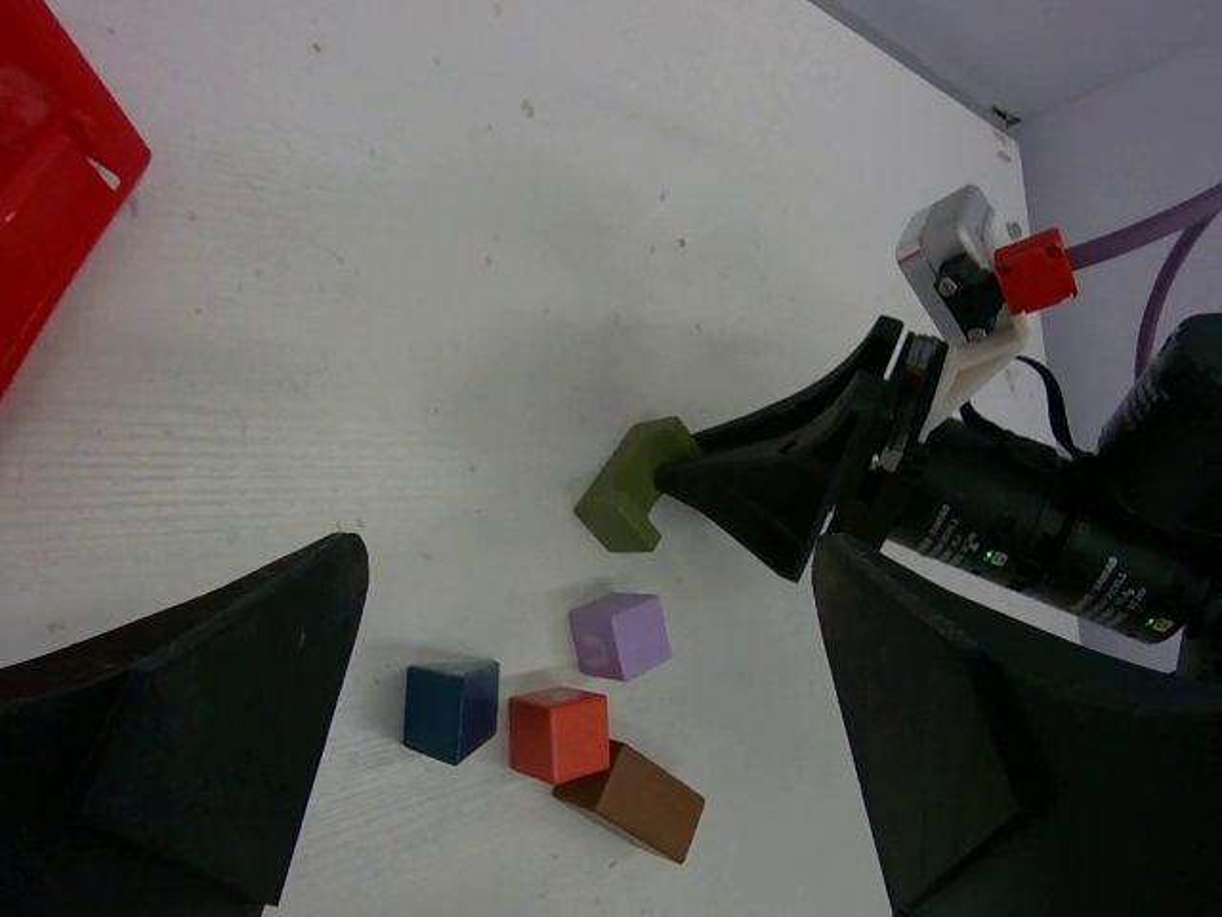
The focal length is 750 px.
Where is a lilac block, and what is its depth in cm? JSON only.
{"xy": [621, 640], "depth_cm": 31.5}
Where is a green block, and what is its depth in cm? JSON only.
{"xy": [617, 505], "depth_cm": 32.6}
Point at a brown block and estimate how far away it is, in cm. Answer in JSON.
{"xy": [634, 797], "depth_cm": 31.1}
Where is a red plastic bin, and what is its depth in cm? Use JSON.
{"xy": [73, 157], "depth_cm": 19.3}
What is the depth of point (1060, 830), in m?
0.068
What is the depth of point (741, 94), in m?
0.460
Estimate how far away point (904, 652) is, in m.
0.104
